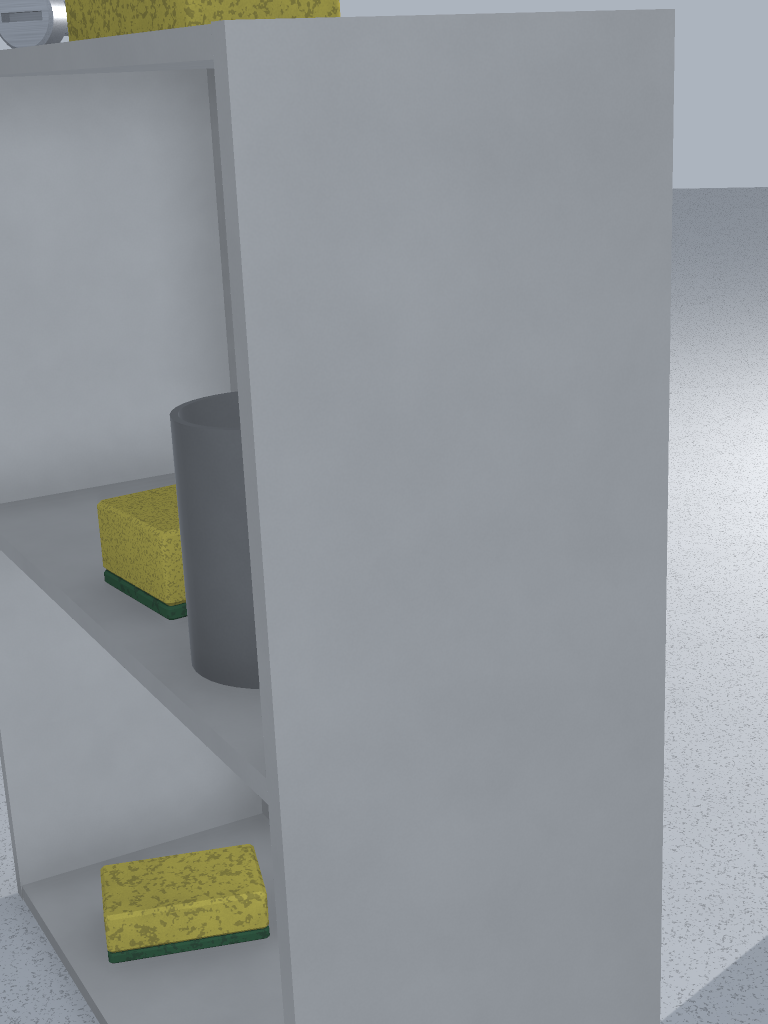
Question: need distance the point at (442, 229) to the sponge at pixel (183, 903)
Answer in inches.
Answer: about 18 in

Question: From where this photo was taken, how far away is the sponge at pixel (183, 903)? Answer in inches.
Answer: about 31 in

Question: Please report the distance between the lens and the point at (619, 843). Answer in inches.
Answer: about 21 in

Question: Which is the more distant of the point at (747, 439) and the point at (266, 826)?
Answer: the point at (747, 439)

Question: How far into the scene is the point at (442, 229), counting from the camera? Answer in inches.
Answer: about 17 in

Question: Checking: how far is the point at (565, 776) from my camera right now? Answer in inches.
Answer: about 21 in

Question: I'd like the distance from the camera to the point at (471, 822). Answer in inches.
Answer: about 20 in

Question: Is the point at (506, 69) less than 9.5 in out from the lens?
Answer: no

